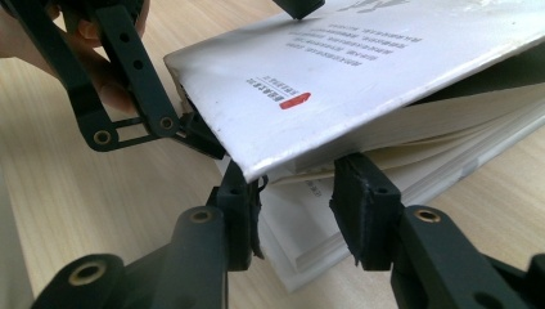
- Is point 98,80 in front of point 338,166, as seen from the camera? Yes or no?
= no
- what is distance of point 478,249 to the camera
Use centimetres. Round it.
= 14
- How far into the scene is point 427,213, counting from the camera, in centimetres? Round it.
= 7
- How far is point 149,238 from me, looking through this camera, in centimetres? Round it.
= 15
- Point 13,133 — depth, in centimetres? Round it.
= 19
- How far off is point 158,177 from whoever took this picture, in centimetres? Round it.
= 17
